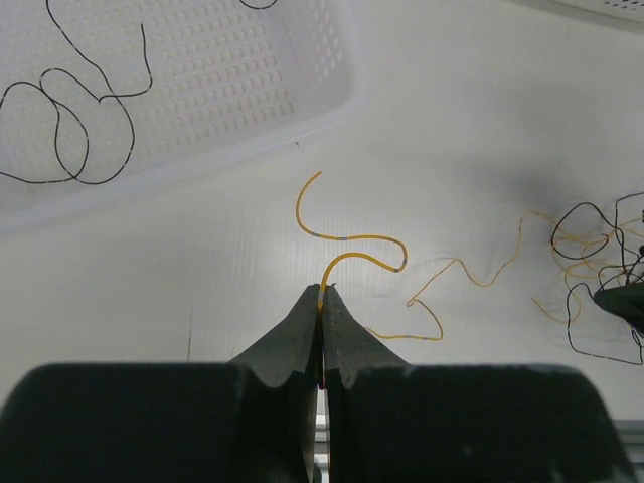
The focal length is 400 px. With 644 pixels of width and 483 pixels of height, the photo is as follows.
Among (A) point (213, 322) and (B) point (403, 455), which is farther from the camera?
(A) point (213, 322)

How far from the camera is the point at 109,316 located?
37.7 centimetres

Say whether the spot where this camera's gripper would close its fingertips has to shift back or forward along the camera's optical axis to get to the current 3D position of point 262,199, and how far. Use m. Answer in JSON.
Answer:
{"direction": "forward", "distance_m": 0.242}

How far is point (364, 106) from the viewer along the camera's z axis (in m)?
0.401

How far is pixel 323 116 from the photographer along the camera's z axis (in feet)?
1.271

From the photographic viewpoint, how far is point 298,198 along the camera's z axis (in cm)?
39.5

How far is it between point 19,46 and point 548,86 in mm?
529

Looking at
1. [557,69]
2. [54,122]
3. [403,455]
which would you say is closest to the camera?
[403,455]

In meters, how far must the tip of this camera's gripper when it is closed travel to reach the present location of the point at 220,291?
0.255

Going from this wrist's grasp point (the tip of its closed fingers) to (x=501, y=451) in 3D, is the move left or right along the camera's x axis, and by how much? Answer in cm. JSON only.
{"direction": "right", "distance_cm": 1.6}

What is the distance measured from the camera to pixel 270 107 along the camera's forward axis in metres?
0.384

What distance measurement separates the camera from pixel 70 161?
0.361 m

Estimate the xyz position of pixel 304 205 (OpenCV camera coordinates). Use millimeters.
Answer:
(-6, -46, 396)

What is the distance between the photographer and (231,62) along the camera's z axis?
1.244 feet

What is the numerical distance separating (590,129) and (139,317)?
527 mm

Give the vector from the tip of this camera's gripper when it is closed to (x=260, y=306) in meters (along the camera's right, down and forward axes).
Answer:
(-0.048, 0.037, 0.245)

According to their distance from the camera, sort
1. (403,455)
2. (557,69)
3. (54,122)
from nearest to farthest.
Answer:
(403,455)
(54,122)
(557,69)

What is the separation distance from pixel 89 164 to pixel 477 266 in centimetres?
39.9

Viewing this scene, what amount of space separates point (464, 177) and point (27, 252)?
1.422ft

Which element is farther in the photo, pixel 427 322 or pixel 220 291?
pixel 427 322

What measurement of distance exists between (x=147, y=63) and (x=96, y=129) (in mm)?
77

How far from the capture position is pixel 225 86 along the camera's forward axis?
379mm

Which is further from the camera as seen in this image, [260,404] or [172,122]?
[172,122]

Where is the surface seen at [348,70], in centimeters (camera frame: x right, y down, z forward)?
(3.3, -15.4, 33.5)

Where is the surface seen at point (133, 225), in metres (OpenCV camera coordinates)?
(-0.167, -0.024, 0.377)

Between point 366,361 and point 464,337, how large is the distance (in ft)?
1.264

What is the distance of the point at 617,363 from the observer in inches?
17.79
